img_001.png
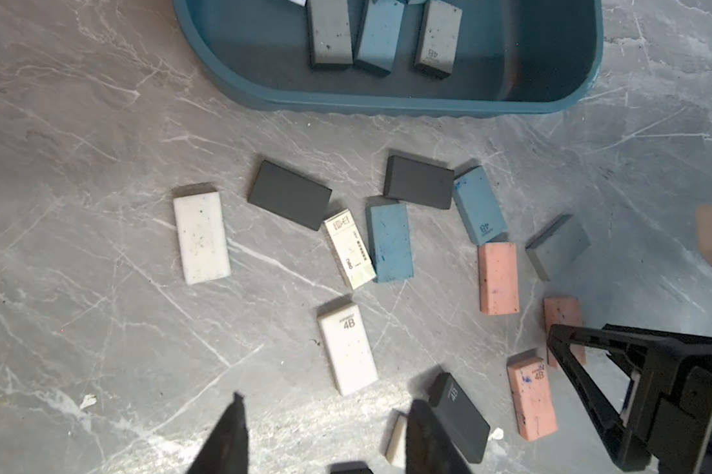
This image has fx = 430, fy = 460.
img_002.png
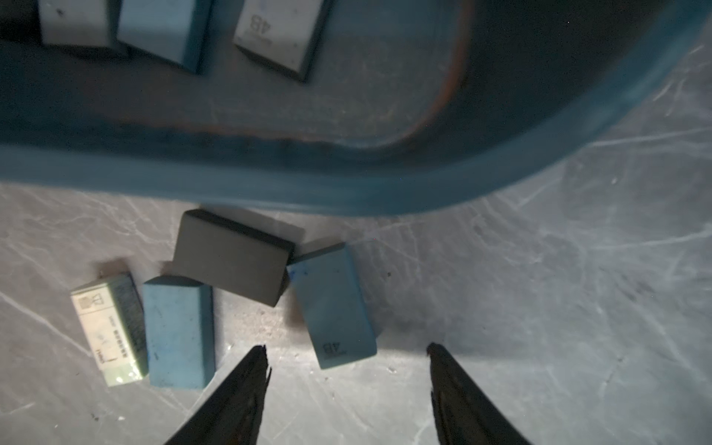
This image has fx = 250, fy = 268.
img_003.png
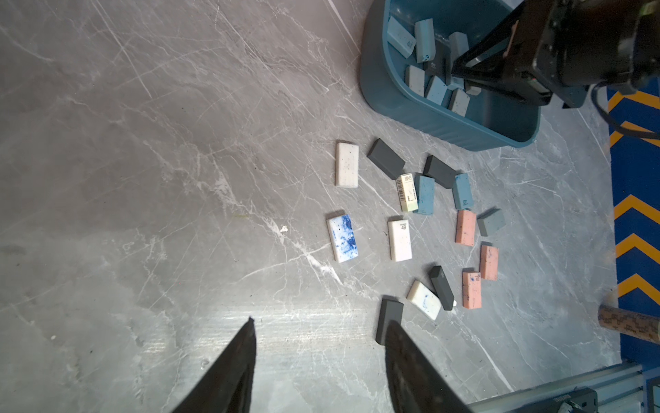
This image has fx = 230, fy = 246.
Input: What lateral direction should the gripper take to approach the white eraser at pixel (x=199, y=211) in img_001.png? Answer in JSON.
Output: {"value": "left"}
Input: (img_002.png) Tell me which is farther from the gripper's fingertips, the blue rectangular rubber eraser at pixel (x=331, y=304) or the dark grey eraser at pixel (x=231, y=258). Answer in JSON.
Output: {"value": "dark grey eraser"}
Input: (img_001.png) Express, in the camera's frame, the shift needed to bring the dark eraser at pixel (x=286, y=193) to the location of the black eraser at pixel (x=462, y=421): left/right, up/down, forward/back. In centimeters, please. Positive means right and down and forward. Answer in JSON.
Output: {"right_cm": 10.6, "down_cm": 13.1, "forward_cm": 1.3}
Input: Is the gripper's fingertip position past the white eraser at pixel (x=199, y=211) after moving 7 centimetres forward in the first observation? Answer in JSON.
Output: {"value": false}
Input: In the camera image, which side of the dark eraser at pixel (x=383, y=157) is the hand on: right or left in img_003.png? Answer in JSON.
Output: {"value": "left"}
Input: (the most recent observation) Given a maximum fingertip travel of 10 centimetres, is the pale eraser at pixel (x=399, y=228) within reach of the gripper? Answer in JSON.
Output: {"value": false}
